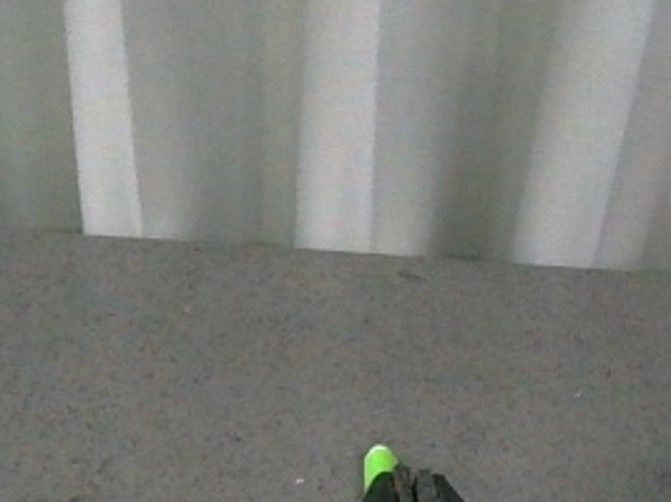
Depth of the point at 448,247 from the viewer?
686 millimeters.

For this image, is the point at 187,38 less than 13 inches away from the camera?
No.

